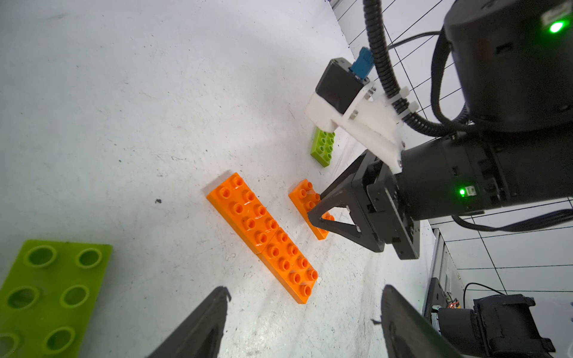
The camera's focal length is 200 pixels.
- Please identify which of the orange brick at x=281, y=256 and the lime-green studded plastic brick at x=323, y=143 is nearest the camera.
(A) the lime-green studded plastic brick (B) the orange brick
- B
- Looking at the orange brick at x=281, y=256, how wide is it?
(A) 0.032 m (B) 0.017 m
- A
- What's your best estimate of how long the orange brick at x=281, y=256 is?
(A) 0.212 m (B) 0.060 m (C) 0.139 m (D) 0.091 m
- B
